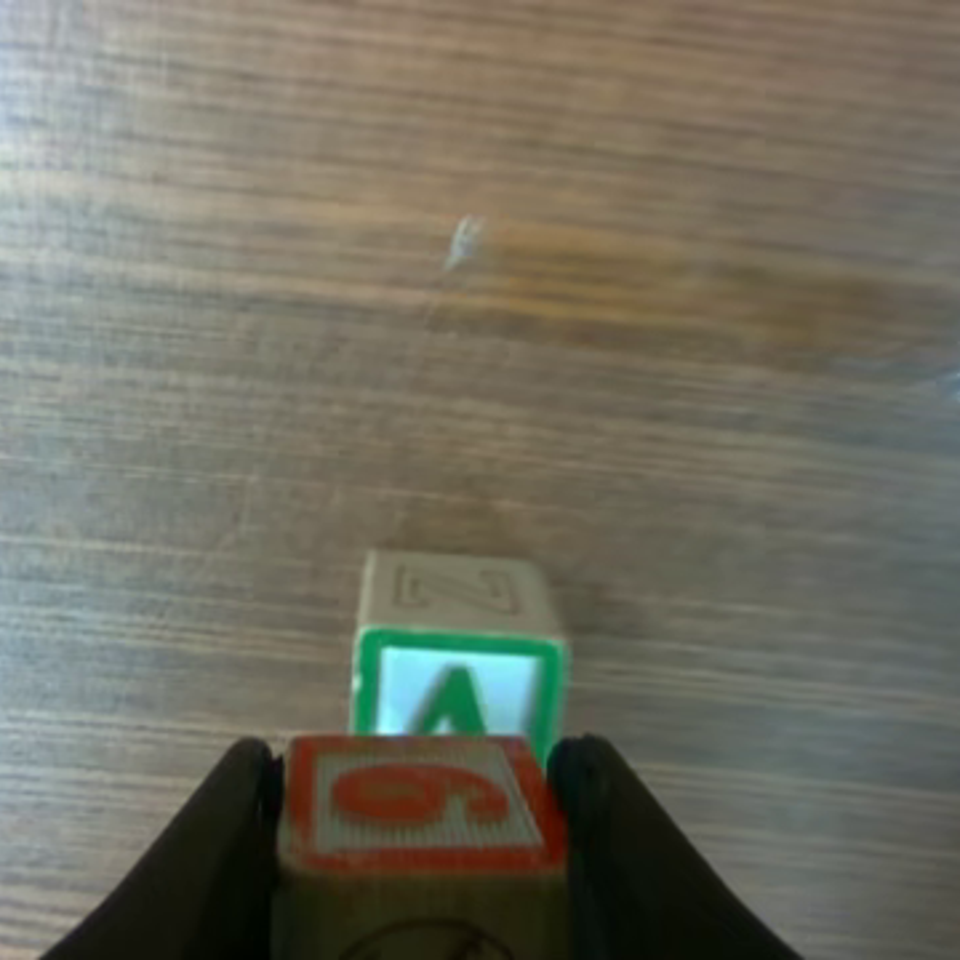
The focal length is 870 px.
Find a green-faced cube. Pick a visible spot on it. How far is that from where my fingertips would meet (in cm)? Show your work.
Where the fingertips would meet: at (417, 788), depth ≈ 9.5 cm
Green-faced cube: at (462, 641), depth ≈ 12.0 cm
Ahead = object depth − fingertip depth = 12.0 − 9.5 = 2.5 cm
Right of the fingertips ≈ 0.6 cm
Down from the fingertips ≈ -1.2 cm
Distance = √(ahead² + right² + down²) = √(2.5² + 0.6² + (-1.2)²) = 2.8 cm
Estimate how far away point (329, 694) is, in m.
0.158
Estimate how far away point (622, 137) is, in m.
0.131
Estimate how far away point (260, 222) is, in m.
0.134
